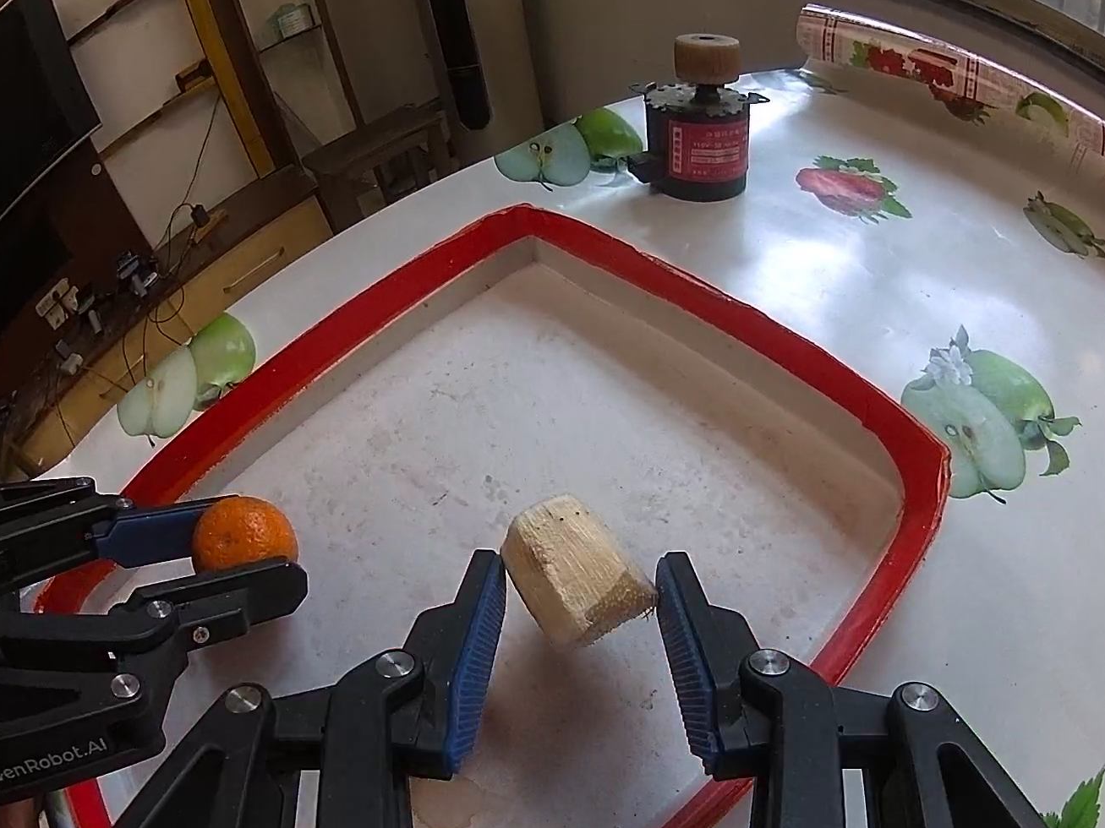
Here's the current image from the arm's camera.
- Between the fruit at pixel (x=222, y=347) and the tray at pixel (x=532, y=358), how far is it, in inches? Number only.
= 6.4
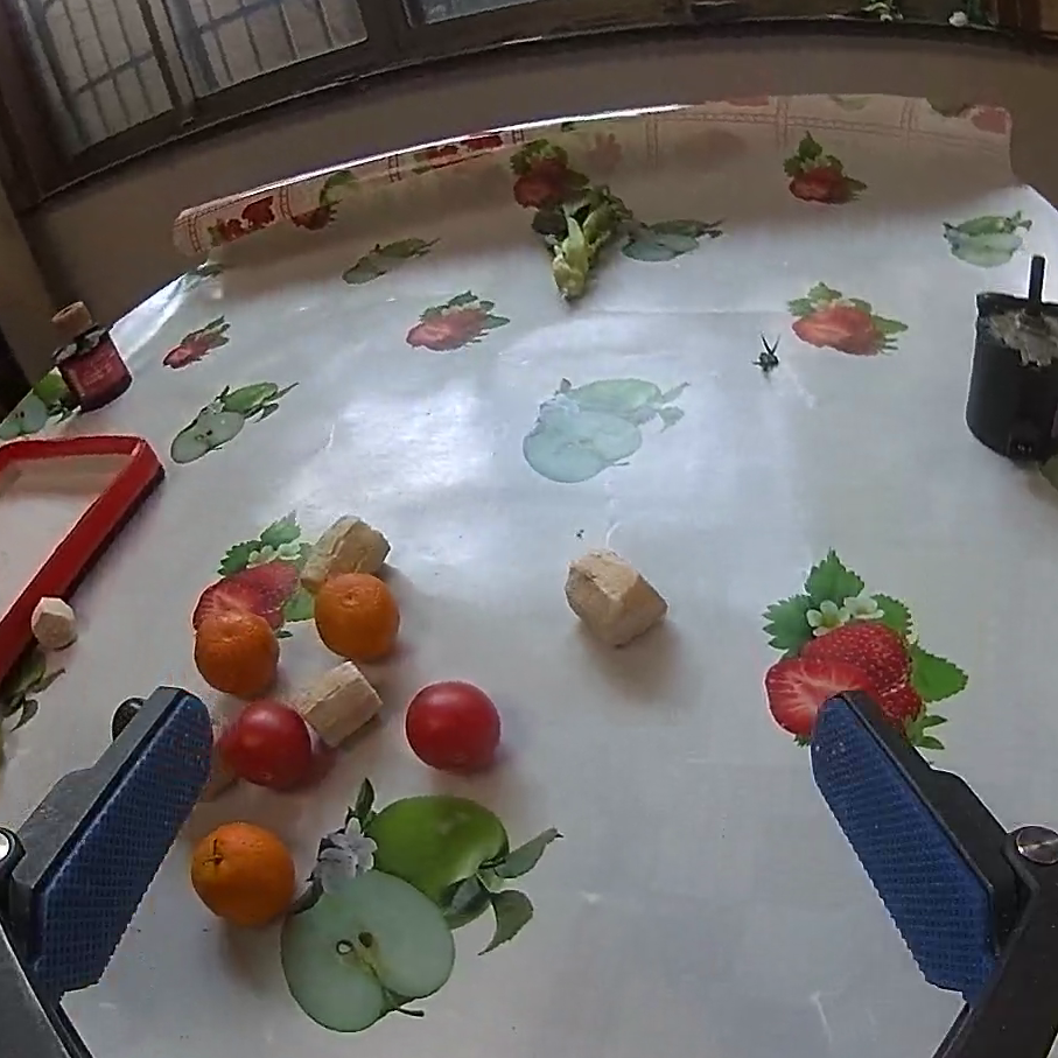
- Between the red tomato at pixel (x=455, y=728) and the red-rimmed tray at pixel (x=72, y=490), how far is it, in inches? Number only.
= 14.9
